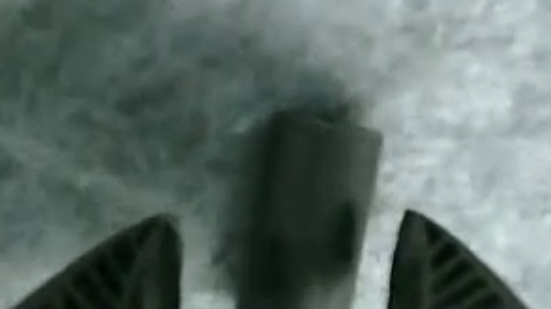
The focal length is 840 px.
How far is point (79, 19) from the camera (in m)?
0.131
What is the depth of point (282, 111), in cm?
13.2
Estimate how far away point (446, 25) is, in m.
0.136
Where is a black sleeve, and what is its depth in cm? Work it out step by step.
Pixel: (304, 229)
Edge pixels: (247, 220), (363, 242)
Apparent size = √((363 - 247)² + (242 - 220)²) = 118 px
Real size ≈ 1.8 cm
Depth = focal length · real size / apparent size = 840 · 1.8 / 118 = 12.8 cm
